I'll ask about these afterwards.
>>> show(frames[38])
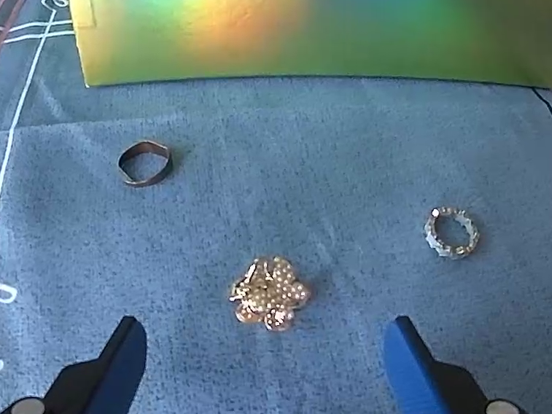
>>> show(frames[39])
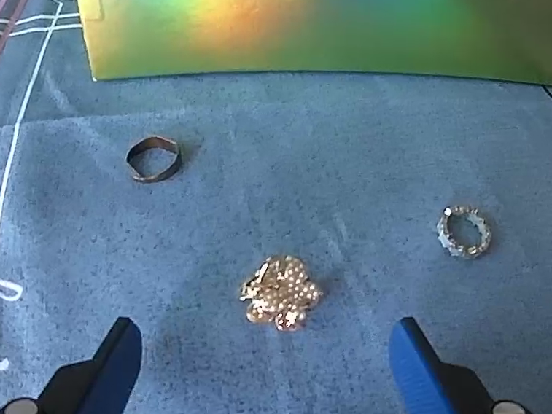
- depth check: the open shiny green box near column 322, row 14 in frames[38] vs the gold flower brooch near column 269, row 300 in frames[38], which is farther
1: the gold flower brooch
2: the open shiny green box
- 2
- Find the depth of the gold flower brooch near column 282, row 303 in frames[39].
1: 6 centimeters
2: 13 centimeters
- 2
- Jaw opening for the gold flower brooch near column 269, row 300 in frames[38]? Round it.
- 2 centimeters.
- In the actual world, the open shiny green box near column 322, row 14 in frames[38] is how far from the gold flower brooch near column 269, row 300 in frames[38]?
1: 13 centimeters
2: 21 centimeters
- 1
